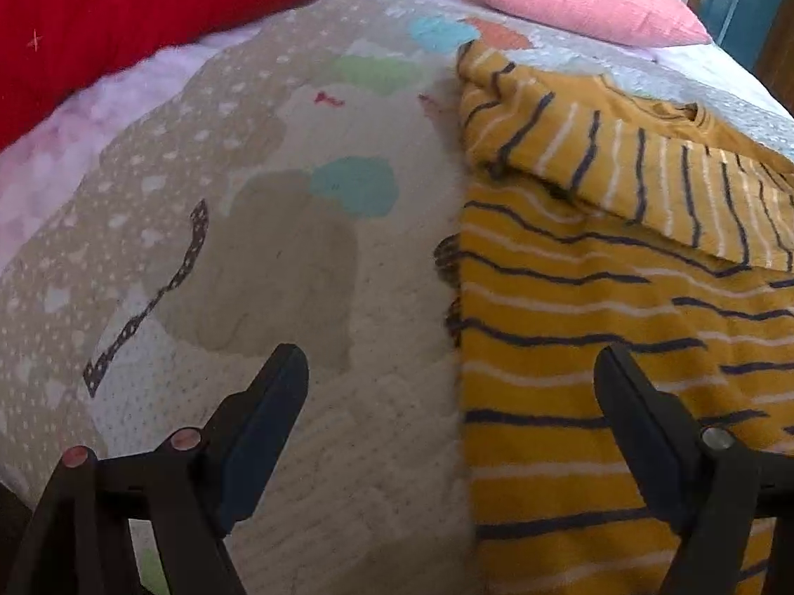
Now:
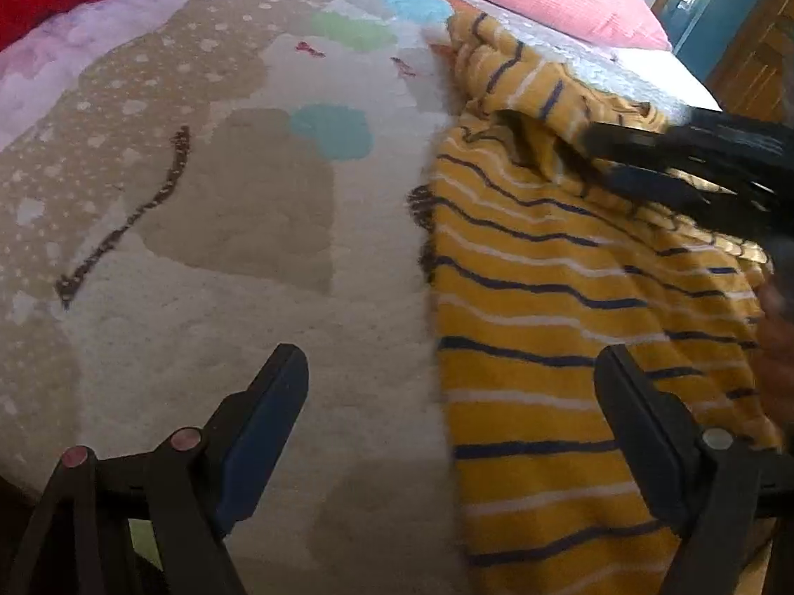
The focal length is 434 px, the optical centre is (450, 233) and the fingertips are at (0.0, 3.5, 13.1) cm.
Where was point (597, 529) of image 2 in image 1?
out of view
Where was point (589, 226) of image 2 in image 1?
[637, 258]
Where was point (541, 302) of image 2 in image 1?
[582, 354]
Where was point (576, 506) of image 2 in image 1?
[615, 579]
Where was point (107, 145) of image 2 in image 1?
[127, 227]
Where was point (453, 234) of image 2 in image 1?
[481, 290]
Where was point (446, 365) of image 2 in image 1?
[471, 438]
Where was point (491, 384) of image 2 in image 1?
[520, 457]
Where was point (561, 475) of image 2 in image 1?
[599, 545]
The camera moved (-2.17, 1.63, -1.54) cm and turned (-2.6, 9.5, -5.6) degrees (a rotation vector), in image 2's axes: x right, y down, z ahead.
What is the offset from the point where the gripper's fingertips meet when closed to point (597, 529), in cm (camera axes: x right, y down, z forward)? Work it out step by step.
Same point in image 1: out of view, so can't triangulate
Depth ≈ 13.5 cm
Right of the camera ≈ 5.8 cm
Down from the camera ≈ 11.7 cm
Offset = (right, down, depth) − fingertips = (5.8, 11.7, 13.5) − (0.0, 3.5, 13.1) = (5.8, 8.2, 0.4) cm
Is that point where the fingertips would close? no
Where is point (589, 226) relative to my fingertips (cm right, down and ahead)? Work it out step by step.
Same point in image 1: (637, 258)
Lens distortion: too large to triangulate
Depth ≈ 26.9 cm
Right of the camera ≈ 8.9 cm
Down from the camera ≈ -0.4 cm
Offset = (right, down, depth) − fingertips = (8.9, -0.4, 26.9) − (0.0, 3.5, 13.1) = (8.9, -3.9, 13.8) cm
Is that point where the fingertips would close? no
